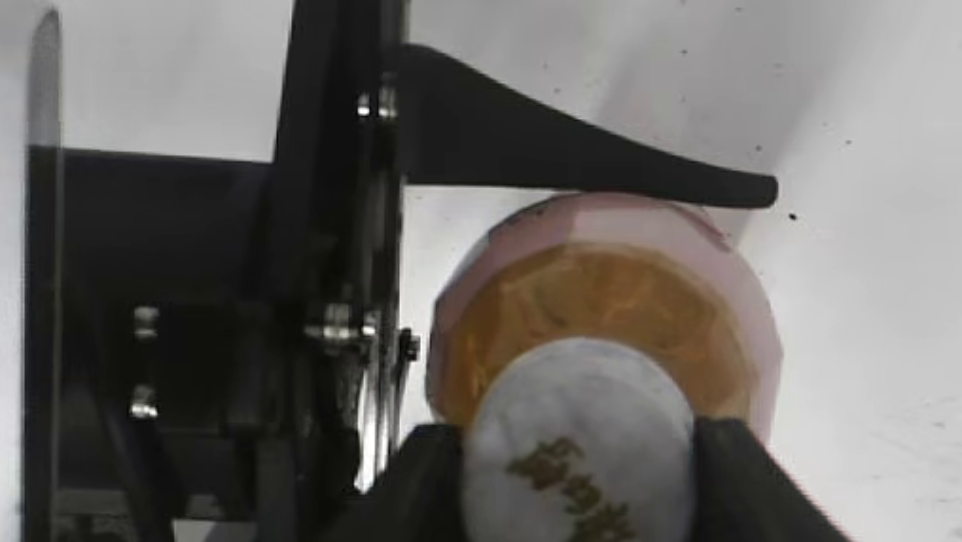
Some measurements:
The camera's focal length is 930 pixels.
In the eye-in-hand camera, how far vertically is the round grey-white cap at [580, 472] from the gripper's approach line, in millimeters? 11 mm up
